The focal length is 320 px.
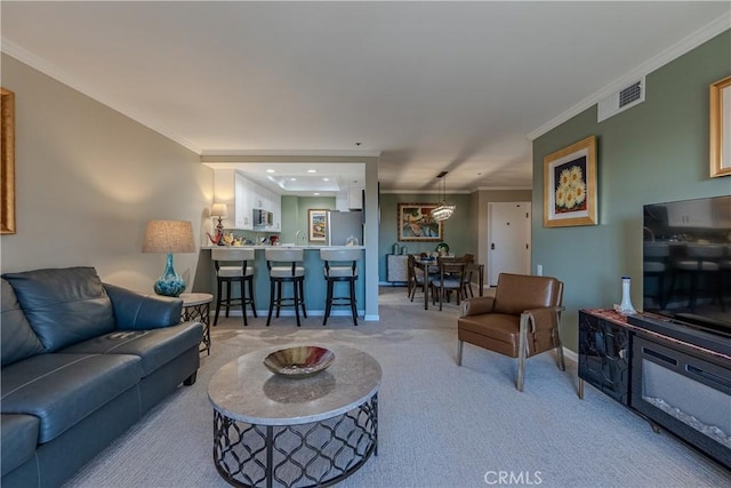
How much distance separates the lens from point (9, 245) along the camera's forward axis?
6.60ft

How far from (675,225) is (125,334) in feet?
11.7

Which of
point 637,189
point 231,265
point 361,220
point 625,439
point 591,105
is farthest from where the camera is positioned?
point 361,220

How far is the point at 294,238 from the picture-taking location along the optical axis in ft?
25.9

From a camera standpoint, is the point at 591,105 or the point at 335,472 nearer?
the point at 335,472

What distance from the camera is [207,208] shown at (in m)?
4.53

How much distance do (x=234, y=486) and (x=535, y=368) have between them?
2544 mm

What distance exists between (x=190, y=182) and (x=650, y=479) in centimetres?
486

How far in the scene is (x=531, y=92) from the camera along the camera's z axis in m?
2.64

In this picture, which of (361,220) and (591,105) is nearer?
(591,105)

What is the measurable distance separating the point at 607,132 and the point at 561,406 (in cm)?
222

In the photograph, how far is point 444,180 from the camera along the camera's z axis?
6586 mm

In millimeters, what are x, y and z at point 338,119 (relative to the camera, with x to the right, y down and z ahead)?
(-273, -1268, 3209)

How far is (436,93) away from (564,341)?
2.67m

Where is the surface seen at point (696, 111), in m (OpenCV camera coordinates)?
(2.03, -0.82, 1.94)

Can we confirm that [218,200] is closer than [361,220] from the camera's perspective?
Yes

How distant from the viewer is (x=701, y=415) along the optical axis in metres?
1.53

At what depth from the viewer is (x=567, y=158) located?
10.2 ft

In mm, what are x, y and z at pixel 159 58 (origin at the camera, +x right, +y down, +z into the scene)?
(-1396, -1253, 2135)

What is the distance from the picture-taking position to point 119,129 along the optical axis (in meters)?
2.89

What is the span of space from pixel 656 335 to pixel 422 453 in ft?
4.73

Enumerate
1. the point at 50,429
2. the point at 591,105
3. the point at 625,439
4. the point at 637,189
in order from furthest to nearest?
the point at 591,105 > the point at 637,189 > the point at 625,439 > the point at 50,429

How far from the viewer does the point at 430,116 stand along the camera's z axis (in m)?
3.12
